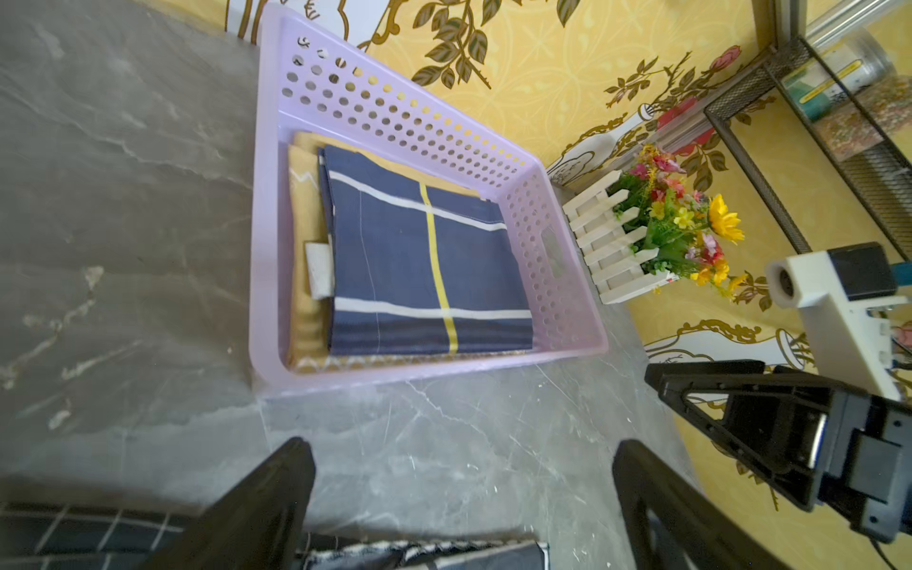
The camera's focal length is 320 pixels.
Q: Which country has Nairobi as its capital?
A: Kenya
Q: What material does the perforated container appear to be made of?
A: It appears to be made of plastic.
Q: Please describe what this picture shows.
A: A robotic gripper is positioned over a grey marbled surface that holds a lilac basket of folded fabric and a decorative arrangement of flowers, with another robotic arm at the right.
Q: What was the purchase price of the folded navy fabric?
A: The photo cannot show that.
Q: How far does the tan cloth at <305, 206> sit from the gripper fingertips?
A: Approximately 21.1 centimeters.
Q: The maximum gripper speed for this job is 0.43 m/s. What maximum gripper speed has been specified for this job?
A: 0.43 m/s
